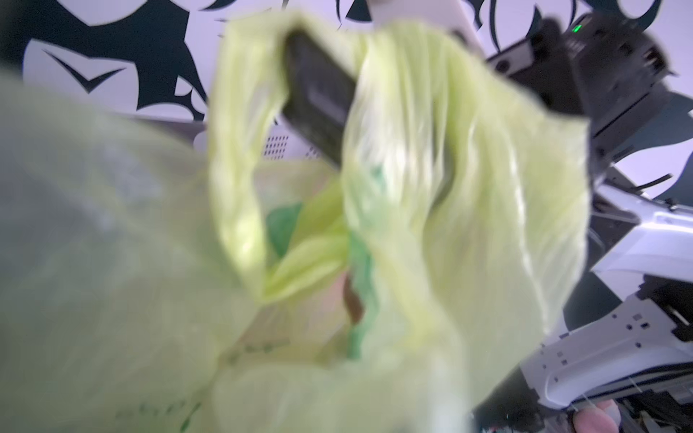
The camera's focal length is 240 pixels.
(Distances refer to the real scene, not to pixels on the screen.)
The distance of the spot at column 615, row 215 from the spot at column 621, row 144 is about five centimetres.
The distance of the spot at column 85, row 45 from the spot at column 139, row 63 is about six centimetres.
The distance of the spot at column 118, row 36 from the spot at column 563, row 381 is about seventy-nine centimetres.
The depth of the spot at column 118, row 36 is thirty-six centimetres.
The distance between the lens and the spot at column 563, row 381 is thirty-three centimetres.
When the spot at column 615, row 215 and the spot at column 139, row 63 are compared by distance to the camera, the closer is the spot at column 615, row 215.
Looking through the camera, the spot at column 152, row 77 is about forty-three centimetres away.
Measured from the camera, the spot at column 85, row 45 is thirty-five centimetres away.
